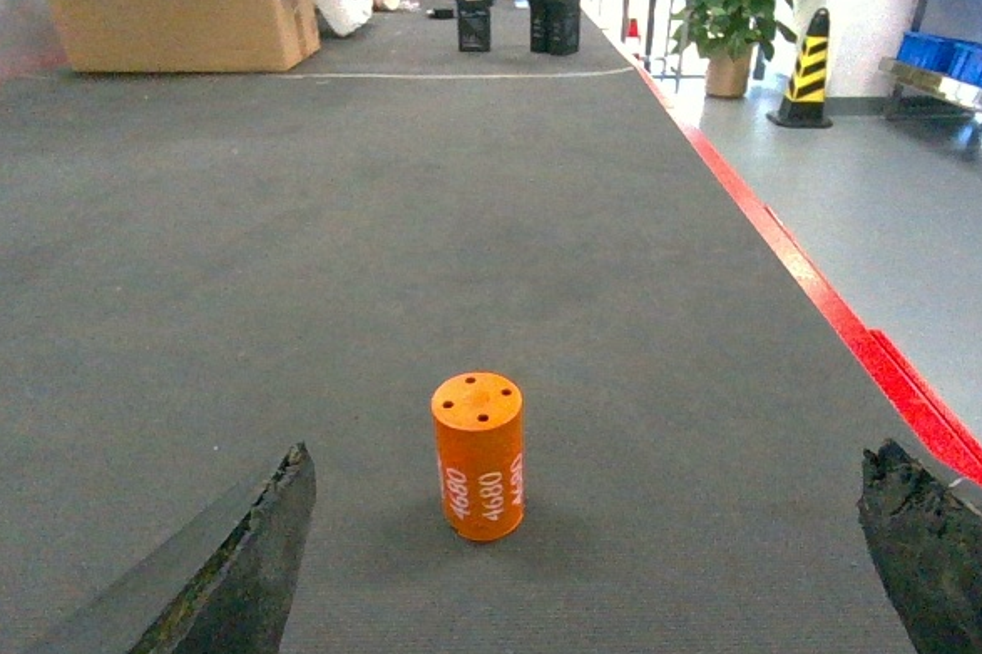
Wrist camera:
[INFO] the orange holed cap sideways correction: left: 2.9 centimetres
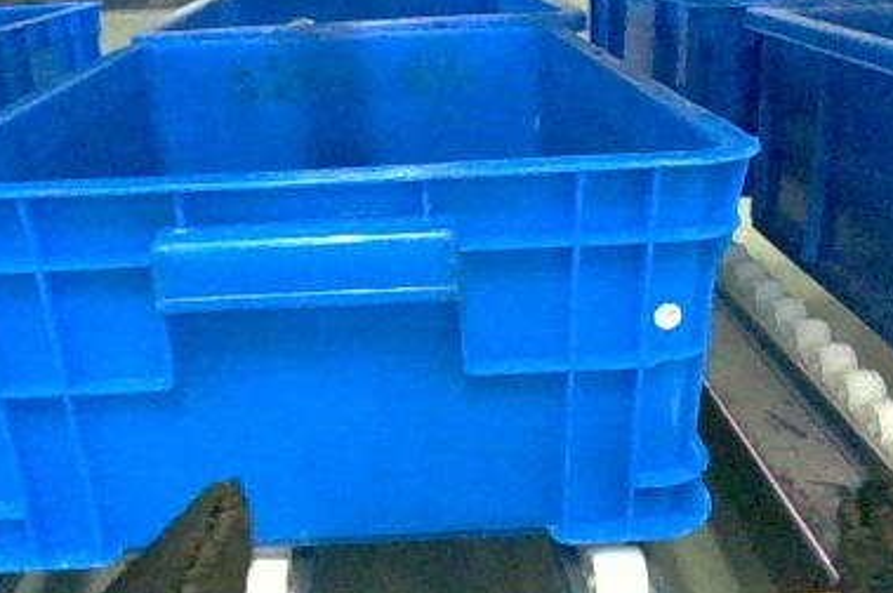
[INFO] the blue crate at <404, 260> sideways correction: left: 1.2 centimetres
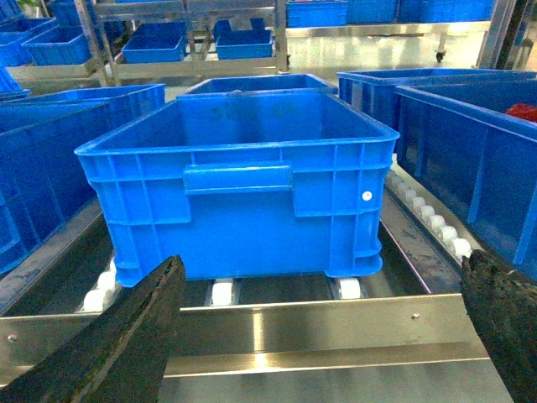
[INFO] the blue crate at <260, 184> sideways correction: left: 2.4 centimetres
